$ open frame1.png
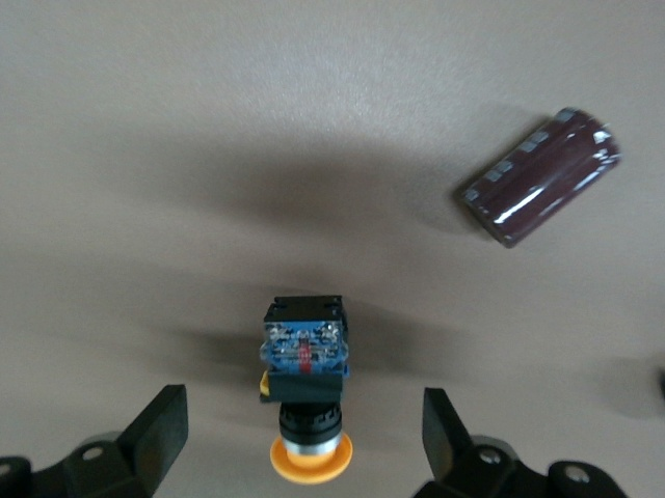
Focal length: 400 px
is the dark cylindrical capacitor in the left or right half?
right
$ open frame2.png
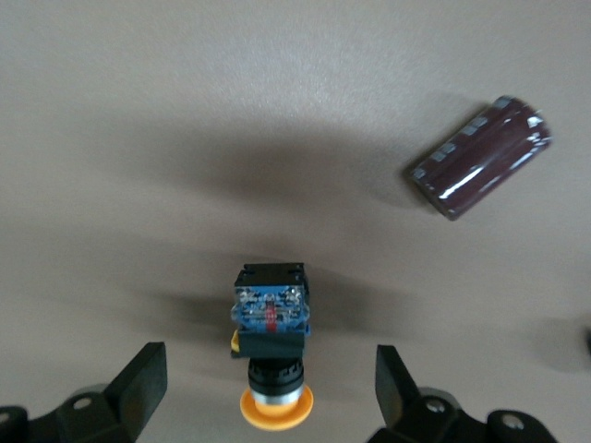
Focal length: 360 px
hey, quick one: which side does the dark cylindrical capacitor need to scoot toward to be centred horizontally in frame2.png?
left
